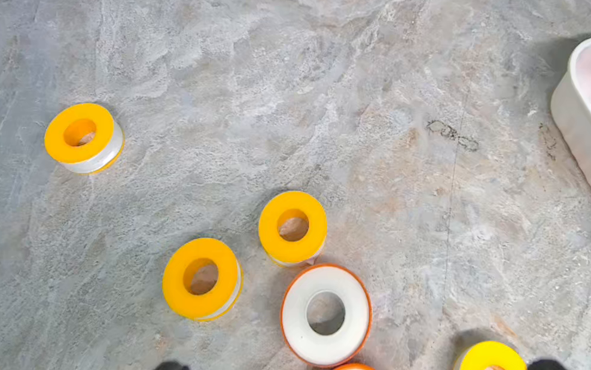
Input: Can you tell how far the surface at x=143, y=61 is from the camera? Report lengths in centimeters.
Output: 46.5cm from the camera.
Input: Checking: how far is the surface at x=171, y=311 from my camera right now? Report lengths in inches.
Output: The depth is 14.6in.
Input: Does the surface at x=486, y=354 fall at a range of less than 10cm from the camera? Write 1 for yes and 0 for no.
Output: 0
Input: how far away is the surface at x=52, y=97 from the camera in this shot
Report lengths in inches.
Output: It's about 18.0in away.
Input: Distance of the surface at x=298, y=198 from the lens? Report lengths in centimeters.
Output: Roughly 36.6cm.
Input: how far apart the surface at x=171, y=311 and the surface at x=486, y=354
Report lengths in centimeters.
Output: That's roughly 26.0cm.
